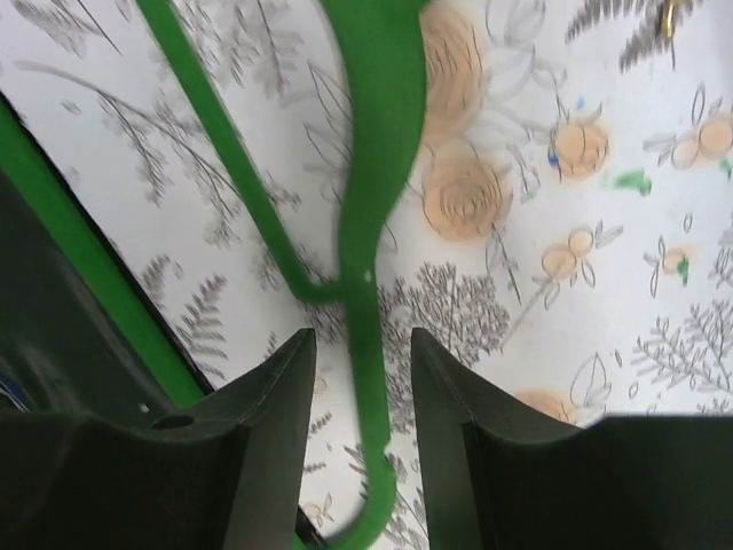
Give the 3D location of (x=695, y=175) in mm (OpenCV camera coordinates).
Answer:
(109, -34, 147)

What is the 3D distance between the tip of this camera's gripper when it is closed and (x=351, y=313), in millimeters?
18

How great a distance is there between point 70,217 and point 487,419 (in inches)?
5.77

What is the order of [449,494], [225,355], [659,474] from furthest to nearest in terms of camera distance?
[225,355], [449,494], [659,474]

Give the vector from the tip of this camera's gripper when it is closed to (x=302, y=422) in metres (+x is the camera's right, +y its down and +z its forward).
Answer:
(-0.015, 0.018, -0.032)

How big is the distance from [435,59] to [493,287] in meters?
0.08

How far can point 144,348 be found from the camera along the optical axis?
17.0 centimetres

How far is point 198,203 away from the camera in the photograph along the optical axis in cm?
14.7

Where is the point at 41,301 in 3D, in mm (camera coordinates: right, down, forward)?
(-119, 8, 162)

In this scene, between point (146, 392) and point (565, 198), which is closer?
point (565, 198)

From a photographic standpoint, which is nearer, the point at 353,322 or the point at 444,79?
the point at 444,79

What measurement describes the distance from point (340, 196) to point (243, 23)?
56mm

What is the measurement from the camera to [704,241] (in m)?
0.16

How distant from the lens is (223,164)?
0.14 m

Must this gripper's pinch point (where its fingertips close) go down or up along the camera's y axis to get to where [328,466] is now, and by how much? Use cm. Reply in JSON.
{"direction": "down", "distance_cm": 6.3}

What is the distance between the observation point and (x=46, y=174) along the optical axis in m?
0.14

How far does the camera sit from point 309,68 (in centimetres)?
13.1

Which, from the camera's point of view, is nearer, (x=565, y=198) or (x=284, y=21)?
(x=284, y=21)

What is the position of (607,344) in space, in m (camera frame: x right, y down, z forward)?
(0.094, 0.025, 0.174)

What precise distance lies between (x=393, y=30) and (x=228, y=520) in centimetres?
12.6

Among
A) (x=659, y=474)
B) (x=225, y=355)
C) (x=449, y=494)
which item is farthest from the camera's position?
(x=225, y=355)

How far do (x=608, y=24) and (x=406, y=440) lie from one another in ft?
0.54

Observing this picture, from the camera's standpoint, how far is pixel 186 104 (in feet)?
0.44

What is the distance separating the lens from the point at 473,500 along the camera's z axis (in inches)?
2.38

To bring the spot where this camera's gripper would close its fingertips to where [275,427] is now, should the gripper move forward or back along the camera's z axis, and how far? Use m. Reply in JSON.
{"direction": "back", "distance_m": 0.067}

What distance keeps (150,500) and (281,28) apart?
12.5 centimetres

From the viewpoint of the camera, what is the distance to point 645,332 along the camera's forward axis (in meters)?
0.17
